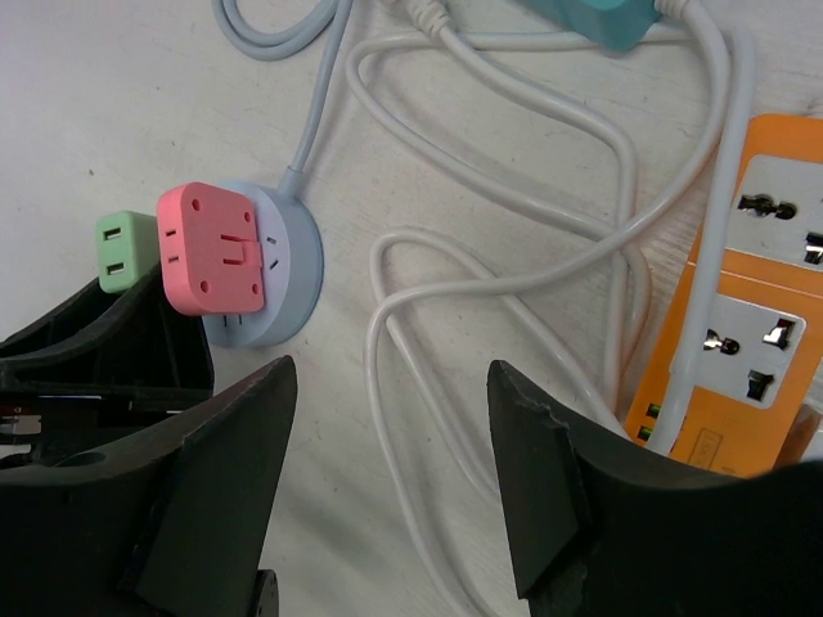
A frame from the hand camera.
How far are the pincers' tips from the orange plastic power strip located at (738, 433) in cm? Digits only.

12.6

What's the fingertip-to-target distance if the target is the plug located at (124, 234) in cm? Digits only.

18.0

